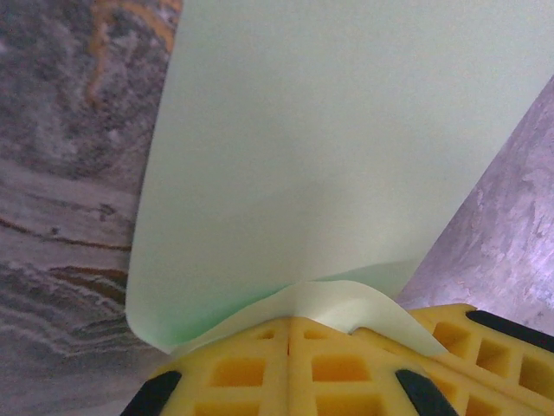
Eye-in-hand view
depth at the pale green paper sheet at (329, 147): 2.6 inches
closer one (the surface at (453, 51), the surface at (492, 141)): the surface at (453, 51)
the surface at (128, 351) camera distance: 2.5 inches
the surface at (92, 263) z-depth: 2.0 inches
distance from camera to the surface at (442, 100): 3.0 inches
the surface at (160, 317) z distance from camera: 2.5 inches
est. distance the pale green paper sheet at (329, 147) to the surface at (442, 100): 1.3 inches
